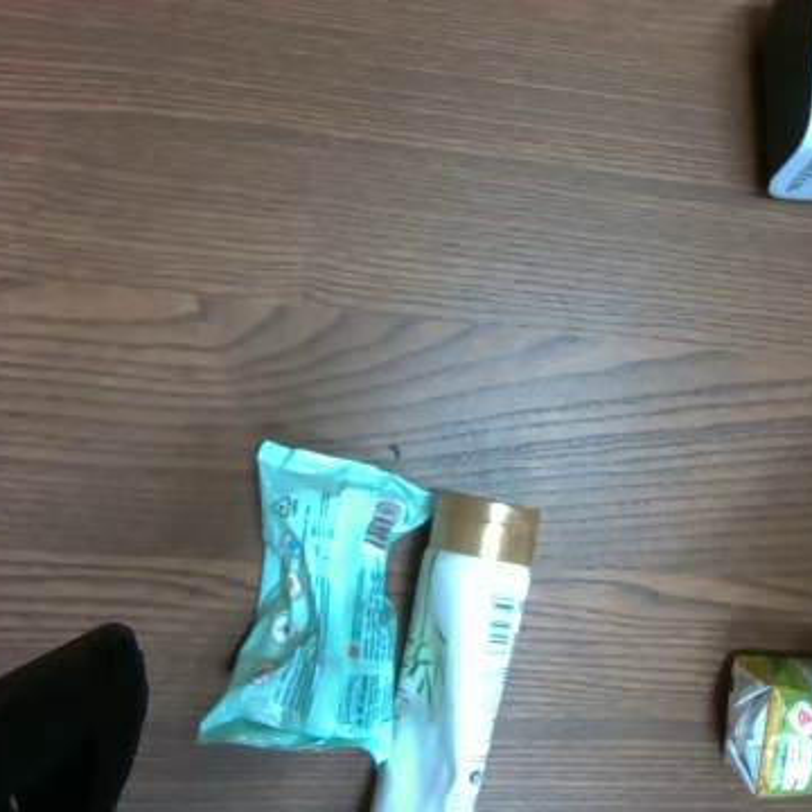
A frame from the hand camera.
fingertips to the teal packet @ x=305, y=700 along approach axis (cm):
15
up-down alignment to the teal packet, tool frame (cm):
17 down
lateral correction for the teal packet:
left
